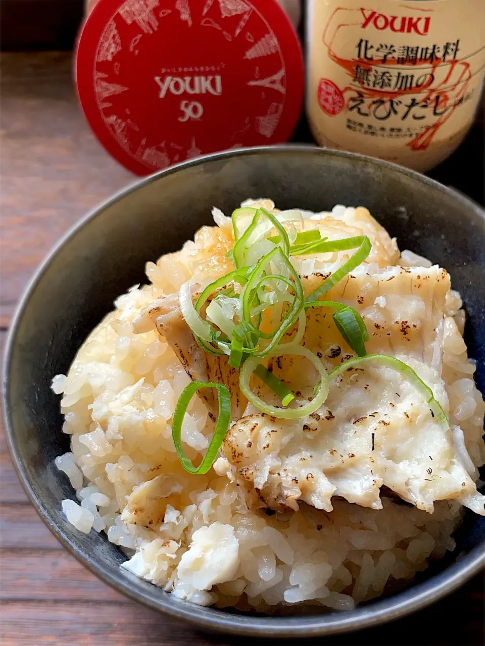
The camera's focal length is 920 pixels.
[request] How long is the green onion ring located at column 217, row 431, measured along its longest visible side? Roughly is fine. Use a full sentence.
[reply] At full length, the green onion ring located at column 217, row 431 measures close to 2 cm.
